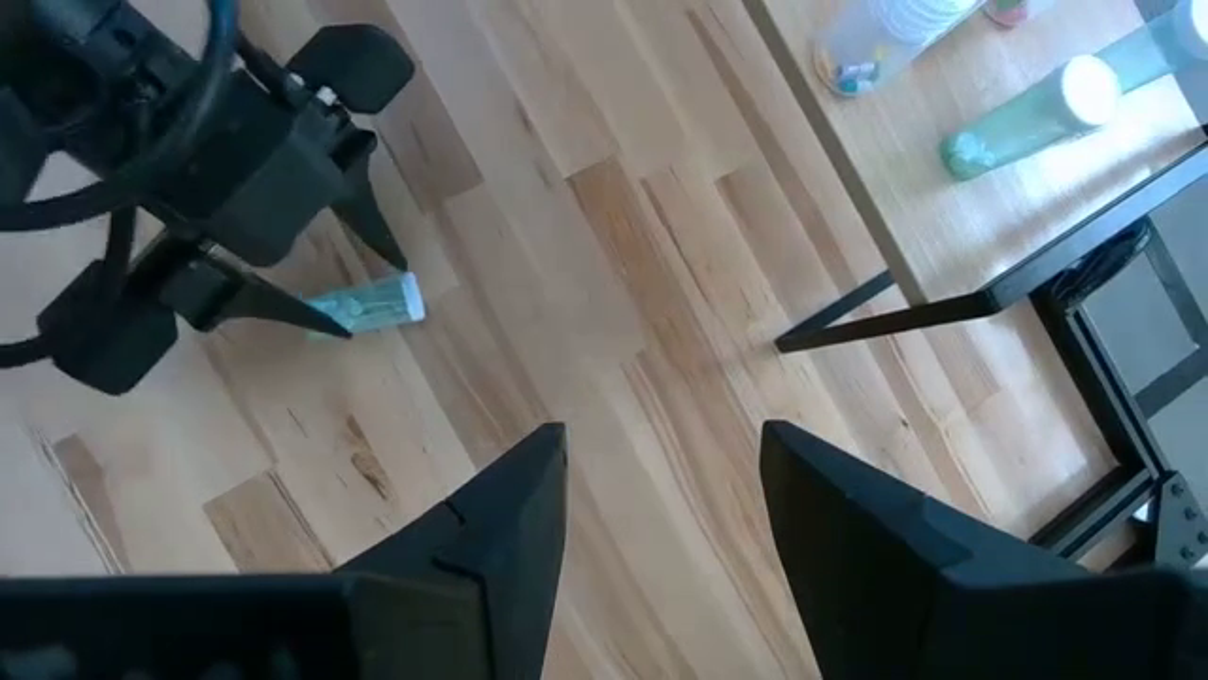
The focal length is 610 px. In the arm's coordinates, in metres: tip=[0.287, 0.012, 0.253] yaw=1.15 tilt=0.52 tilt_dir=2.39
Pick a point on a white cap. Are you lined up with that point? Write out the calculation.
White cap: pixel (1088, 82)
Going straight down, the gripper lands at: (554, 427)
Offset right in the image ≈ 0.172 m
Offset up in the image ≈ 0.125 m
Image right, in the arm's axes = (cos(yaw), sin(yaw)) = (cos(1.15), sin(1.15)) = (0.408, 0.913)
Image up, in the arm's axes = (-sin(yaw), cos(yaw)) = (-0.913, 0.408)
Move = offset right × image right + offset up × image up = 0.172 × (0.408, 0.913) + 0.125 × (-0.913, 0.408) = (-0.044, 0.208) m
Target = tip + move = (0.287, 0.012) + (-0.044, 0.208) = (0.243, 0.220) m
Distance to move = √((-0.044)² + 0.208²) = 0.213 m
Lined up (within 0.02 m)? 0.213 ≥ 0.02, so no
